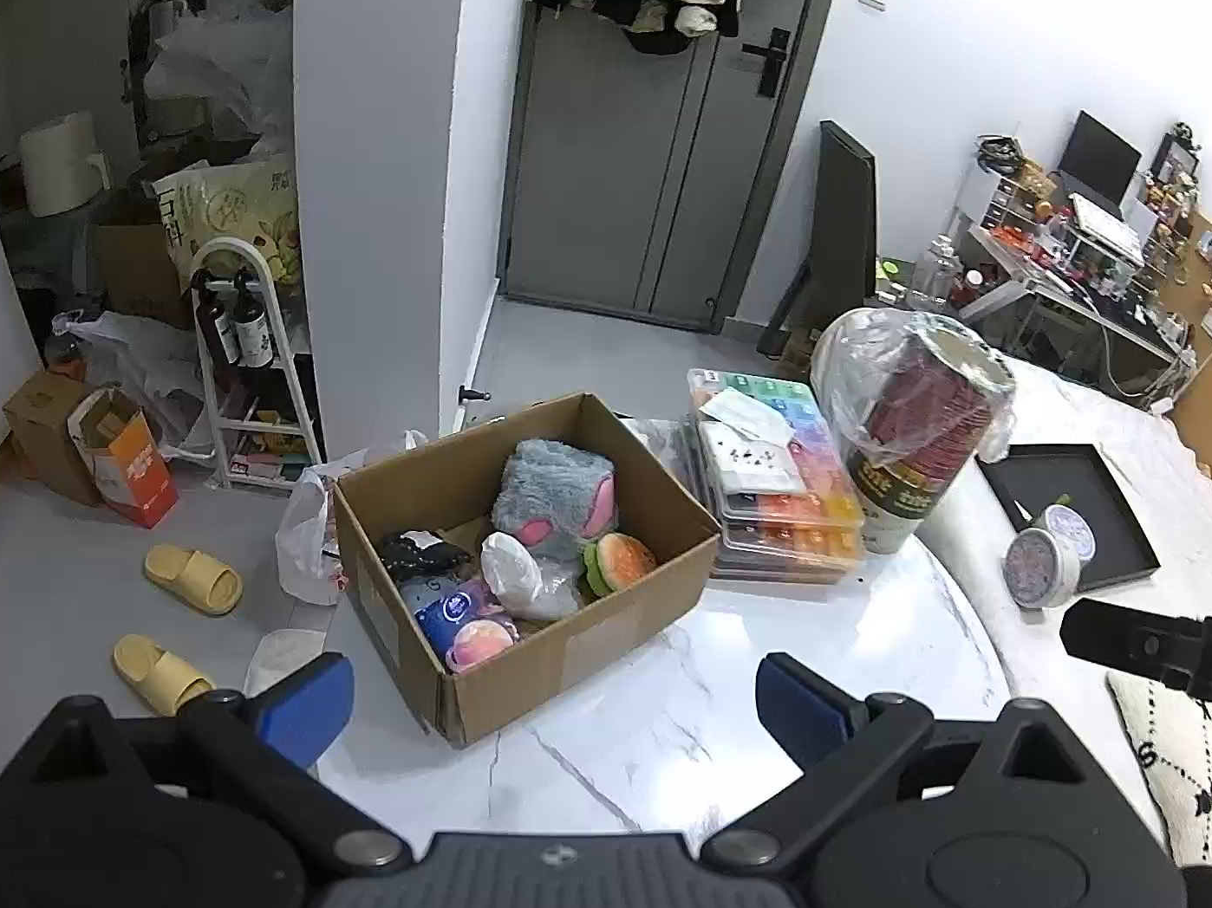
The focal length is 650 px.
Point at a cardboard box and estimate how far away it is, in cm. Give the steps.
Position in the image: (445, 484)
Opposite edges: (462, 432), (593, 672)
Span in the image = √((593 − 462)² + (672 − 432)²) = 273 px
Physical span ≈ 18.0 cm
Distance = focal length × physical span / span in the image = 650 × 18.0 / 273 = 42.9 cm
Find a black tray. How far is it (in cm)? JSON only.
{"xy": [1032, 476], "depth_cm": 106.5}
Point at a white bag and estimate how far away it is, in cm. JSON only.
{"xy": [305, 542], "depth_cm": 99.6}
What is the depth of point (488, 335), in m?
1.88
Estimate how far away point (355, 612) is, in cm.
43.8
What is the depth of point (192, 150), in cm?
138.9
